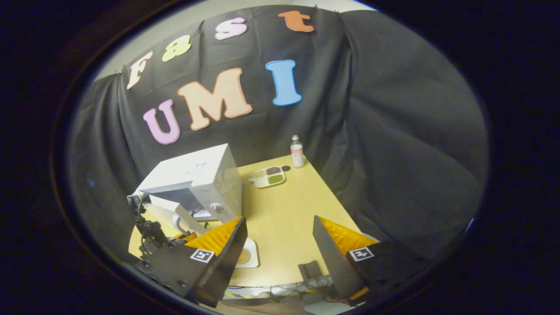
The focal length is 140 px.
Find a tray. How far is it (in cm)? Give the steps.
Location: (269, 175)
Edge pixels: (252, 181), (284, 173)
Size in pixels = sqrt((284 - 252)^2 + (181 - 173)^2) = 33 px
True size ≈ 17.0 cm
Distance from the camera = focal length * true size / size in pixels = 140 * 17.0 / 33 = 72.1 cm
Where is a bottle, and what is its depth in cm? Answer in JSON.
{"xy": [297, 151], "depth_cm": 69.3}
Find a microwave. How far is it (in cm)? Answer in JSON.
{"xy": [197, 183], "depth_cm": 35.9}
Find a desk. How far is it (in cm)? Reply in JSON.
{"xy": [284, 218], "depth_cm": 48.1}
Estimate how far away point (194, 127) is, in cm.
66.0
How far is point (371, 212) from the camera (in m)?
0.804
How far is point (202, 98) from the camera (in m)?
0.586
